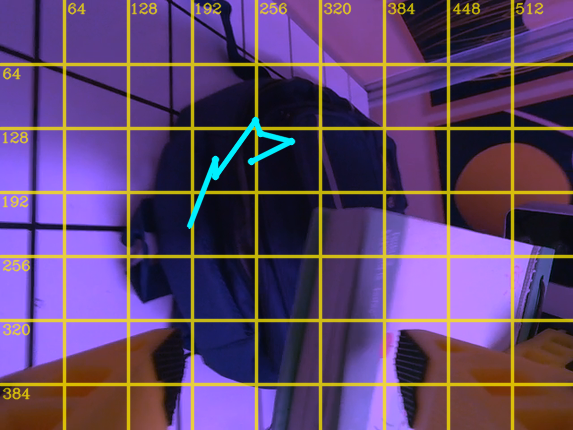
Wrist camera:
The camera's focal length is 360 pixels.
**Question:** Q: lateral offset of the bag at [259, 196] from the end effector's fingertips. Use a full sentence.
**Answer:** The TCP must translate sideways to align with the bag at [259, 196], by 21mm to the left.

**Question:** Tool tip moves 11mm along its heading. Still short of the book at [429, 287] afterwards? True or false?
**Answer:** True

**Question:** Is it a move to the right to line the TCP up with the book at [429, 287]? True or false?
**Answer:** True

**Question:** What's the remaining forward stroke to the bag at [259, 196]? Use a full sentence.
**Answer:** Projected onto the approach axis, the distance from the fingertips to the bag at [259, 196] comes to 170mm.

